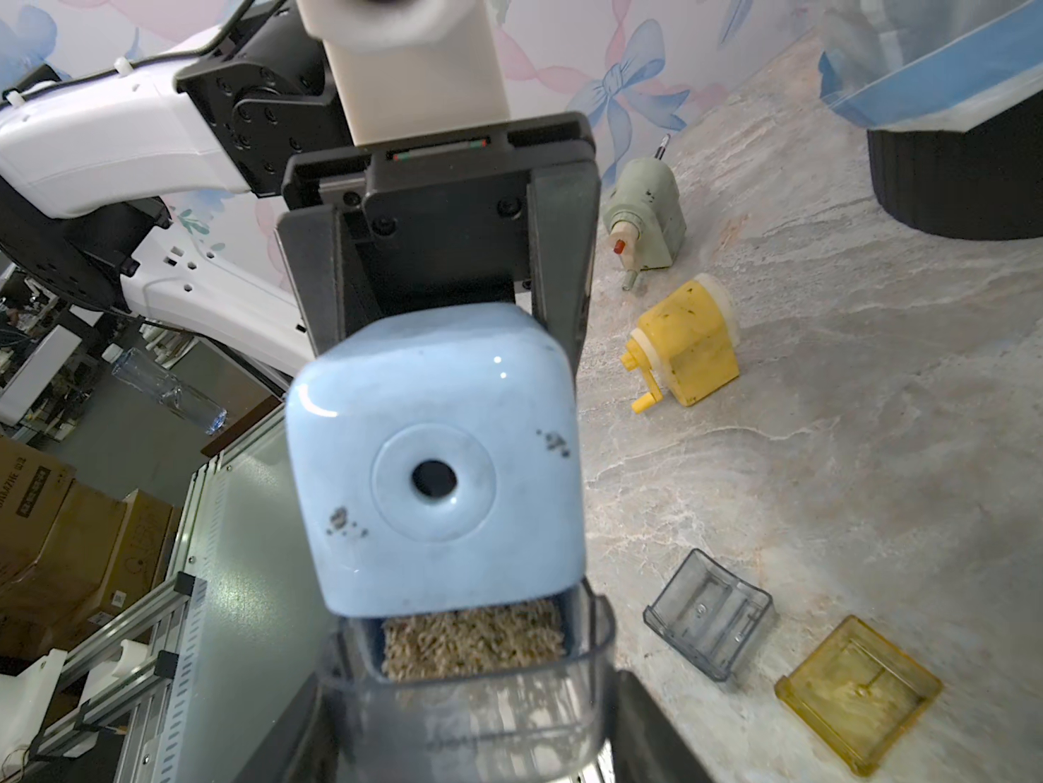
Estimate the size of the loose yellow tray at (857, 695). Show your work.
Real span ≈ 6.2 cm
Edge pixels: (818, 734), (901, 651)
Apparent span = √((901 − 818)² + (734 − 651)²) = 117 px
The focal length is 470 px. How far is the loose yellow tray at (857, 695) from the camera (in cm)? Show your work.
Distance from the camera = focal length × real span ÷ apparent span = 470 × 6.2 ÷ 117 = 24.9 cm
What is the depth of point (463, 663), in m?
0.089
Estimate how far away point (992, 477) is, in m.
0.276
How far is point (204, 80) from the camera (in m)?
0.211
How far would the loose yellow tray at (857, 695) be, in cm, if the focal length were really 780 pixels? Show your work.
Distance from the camera = focal length × real span ÷ apparent span = 780 × 6.2 ÷ 117 = 41.3 cm
